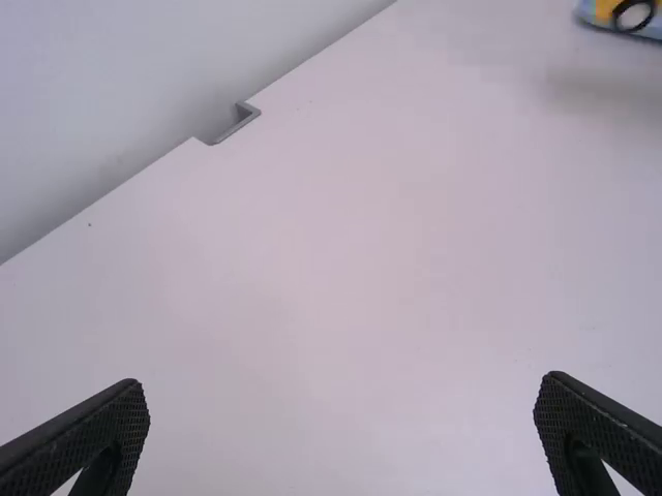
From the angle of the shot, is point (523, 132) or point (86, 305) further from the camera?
point (523, 132)

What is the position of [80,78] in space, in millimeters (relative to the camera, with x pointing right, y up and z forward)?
(-202, 135, 311)

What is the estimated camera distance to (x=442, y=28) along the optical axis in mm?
476

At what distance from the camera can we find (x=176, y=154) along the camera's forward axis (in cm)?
38.0

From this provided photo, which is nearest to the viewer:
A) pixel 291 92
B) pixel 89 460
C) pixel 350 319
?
pixel 89 460

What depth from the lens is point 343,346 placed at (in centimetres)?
25.2

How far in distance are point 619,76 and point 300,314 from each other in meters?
0.389

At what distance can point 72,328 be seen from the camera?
0.905 feet

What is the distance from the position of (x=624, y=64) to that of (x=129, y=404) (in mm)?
511

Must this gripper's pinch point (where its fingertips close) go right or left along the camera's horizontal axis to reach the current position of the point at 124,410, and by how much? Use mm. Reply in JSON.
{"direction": "left", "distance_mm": 46}

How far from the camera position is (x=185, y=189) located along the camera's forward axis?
1.145ft

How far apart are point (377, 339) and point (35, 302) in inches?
9.77

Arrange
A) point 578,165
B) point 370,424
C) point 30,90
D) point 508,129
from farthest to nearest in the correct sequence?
point 508,129, point 578,165, point 30,90, point 370,424

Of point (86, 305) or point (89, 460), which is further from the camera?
point (86, 305)

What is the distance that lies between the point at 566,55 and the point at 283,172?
0.327m

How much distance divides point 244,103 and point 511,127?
26.4 cm

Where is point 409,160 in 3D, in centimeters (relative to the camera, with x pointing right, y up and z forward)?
(5.9, 7.8, 34.6)

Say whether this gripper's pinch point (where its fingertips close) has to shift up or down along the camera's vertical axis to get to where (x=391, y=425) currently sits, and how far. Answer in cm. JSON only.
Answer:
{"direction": "down", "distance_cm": 6.2}

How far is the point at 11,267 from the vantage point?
313mm

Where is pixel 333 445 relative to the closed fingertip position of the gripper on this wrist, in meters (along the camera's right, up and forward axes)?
(-0.004, -0.072, 0.125)

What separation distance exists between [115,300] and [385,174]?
228mm

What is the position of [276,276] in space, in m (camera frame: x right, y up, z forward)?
(-0.045, -0.017, 0.288)

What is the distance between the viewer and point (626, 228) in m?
0.288

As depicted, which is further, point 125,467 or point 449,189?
point 449,189

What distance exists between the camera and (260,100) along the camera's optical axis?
1.374 feet

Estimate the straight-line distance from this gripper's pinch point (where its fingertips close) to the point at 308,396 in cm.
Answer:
15.1

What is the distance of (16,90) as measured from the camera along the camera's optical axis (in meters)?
0.285
